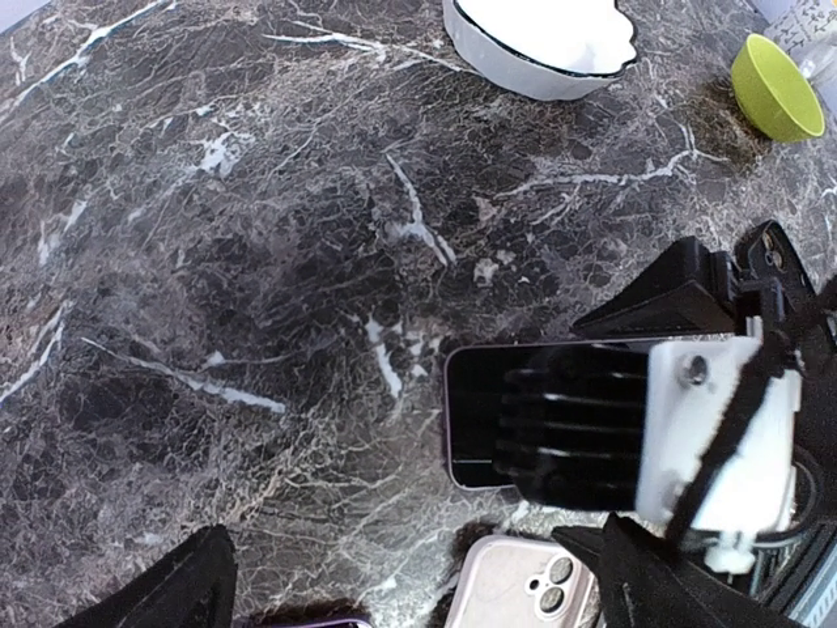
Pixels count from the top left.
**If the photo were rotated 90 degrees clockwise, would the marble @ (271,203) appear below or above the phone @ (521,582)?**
Above.

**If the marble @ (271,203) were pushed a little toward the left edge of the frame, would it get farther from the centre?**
Yes.

